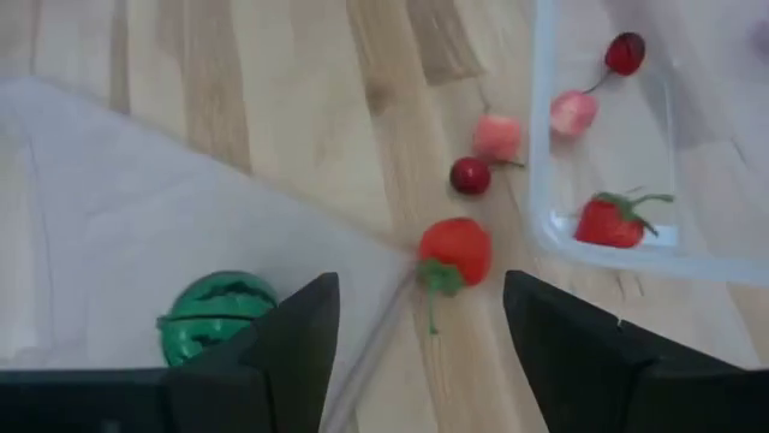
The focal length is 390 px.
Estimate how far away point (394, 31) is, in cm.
28.5
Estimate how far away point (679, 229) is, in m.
0.226
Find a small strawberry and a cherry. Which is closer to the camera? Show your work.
Small strawberry: at (613, 226), depth ≈ 20.5 cm
Cherry: at (471, 175), depth ≈ 23.2 cm
Comparison: 20.5 < 23.2
Answer: small strawberry
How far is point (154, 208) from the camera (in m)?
0.265
